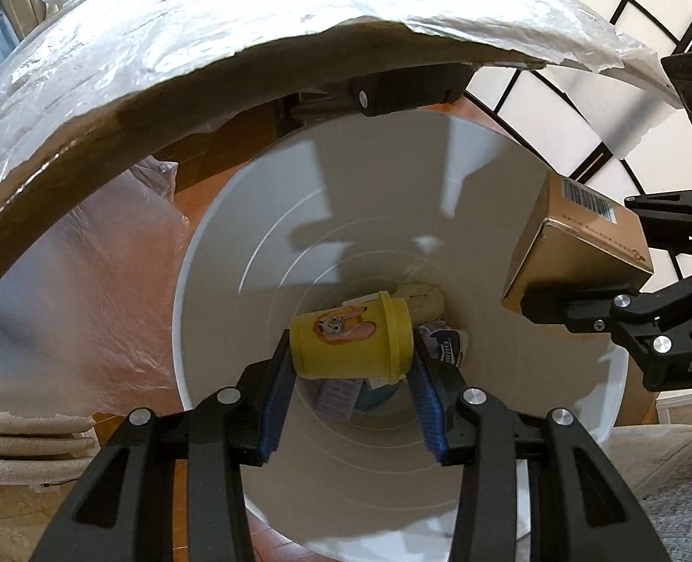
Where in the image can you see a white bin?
(263, 290)

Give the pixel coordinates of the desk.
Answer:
(104, 63)

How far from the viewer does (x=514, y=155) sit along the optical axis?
18.3 cm

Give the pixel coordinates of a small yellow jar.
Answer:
(353, 343)

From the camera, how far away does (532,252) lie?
0.118 m

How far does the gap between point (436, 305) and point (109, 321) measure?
37.9 centimetres

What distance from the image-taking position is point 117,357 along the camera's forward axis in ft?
0.959

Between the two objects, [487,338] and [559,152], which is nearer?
[487,338]

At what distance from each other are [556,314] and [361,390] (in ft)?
0.626

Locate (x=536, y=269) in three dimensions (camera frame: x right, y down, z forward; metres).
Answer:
(0.088, -0.005, 0.122)

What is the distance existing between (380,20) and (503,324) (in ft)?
0.803

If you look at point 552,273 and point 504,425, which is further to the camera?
point 552,273

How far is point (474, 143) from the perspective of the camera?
191 millimetres

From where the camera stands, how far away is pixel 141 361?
336mm

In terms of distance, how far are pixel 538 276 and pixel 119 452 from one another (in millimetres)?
172

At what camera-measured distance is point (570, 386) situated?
0.517ft

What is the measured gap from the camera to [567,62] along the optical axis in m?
0.057

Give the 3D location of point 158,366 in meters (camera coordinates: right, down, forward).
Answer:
(-0.269, 0.126, 0.370)

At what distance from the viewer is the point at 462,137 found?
19.0cm

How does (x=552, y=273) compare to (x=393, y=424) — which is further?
(x=393, y=424)
